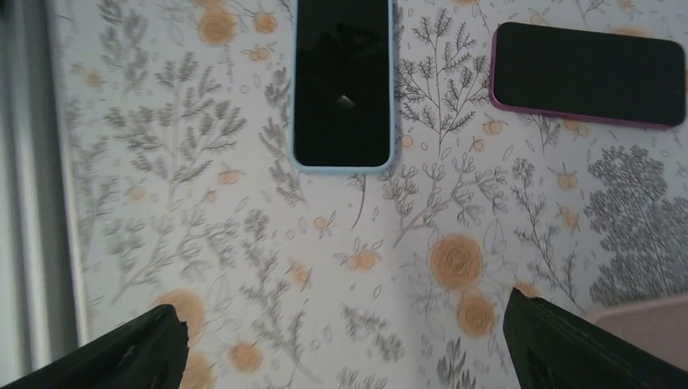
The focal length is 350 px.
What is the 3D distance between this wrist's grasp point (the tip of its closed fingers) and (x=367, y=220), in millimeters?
161

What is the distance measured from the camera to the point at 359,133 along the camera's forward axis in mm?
253

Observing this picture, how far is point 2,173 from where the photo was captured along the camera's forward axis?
251 millimetres

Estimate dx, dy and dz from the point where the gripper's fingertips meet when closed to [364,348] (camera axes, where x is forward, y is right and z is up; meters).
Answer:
(0.148, 0.011, -0.072)

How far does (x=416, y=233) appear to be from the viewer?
25.4 centimetres

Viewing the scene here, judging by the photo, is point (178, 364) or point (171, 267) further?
point (171, 267)

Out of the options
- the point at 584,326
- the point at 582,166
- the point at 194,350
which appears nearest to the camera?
the point at 584,326

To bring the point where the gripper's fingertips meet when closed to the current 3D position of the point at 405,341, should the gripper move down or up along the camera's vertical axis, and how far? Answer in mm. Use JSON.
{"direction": "down", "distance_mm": 67}

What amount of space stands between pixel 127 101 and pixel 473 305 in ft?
0.978

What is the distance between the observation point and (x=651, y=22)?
281 millimetres

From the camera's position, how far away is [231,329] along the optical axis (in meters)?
0.243

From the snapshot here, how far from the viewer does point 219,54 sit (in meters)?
0.269

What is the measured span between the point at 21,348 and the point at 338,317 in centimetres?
21.7

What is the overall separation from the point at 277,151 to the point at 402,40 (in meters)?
0.132

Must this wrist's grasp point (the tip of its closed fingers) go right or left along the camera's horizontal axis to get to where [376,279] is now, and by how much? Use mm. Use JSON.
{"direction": "right", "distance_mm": 20}

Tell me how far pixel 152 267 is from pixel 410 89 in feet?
0.759

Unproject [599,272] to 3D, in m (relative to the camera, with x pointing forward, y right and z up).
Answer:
(0.254, 0.187, -0.055)

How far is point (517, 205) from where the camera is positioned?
259mm

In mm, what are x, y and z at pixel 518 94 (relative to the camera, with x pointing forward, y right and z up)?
(262, 131, 78)

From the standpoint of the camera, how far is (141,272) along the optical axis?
247mm

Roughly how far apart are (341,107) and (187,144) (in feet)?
0.390

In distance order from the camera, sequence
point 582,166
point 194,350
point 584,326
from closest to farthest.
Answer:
1. point 584,326
2. point 194,350
3. point 582,166

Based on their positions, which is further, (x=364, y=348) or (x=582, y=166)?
(x=582, y=166)

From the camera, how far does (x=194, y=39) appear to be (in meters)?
0.270

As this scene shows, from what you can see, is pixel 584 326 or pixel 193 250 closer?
pixel 584 326

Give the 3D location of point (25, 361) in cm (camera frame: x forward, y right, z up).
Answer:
(23.5, -21.7, -11.1)

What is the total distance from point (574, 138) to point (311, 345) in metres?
0.251
